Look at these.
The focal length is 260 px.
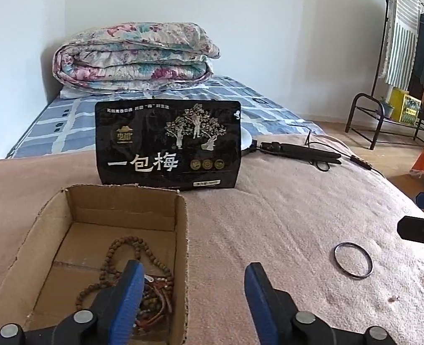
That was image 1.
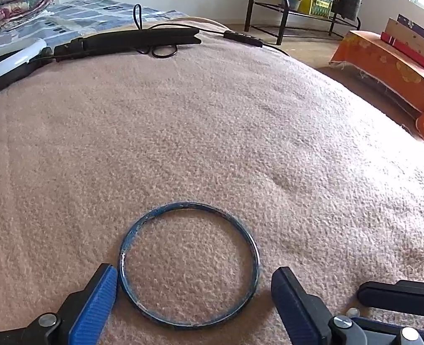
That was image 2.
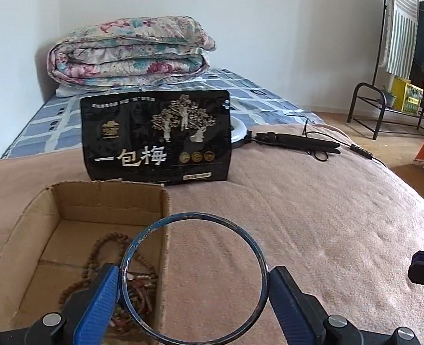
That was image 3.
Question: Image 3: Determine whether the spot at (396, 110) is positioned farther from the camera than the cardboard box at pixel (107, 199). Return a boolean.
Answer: True

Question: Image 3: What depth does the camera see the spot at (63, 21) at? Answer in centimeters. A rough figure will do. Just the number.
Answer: 113

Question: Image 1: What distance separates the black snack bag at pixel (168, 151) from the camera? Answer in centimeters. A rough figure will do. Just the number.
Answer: 41

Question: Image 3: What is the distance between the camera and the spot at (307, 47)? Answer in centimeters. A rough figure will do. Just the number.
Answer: 173

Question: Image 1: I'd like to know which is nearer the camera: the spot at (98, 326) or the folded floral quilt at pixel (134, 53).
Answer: spot at (98, 326)

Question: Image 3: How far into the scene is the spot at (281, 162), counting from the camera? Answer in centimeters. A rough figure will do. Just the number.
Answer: 52

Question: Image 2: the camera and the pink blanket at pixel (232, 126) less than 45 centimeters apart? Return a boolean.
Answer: True

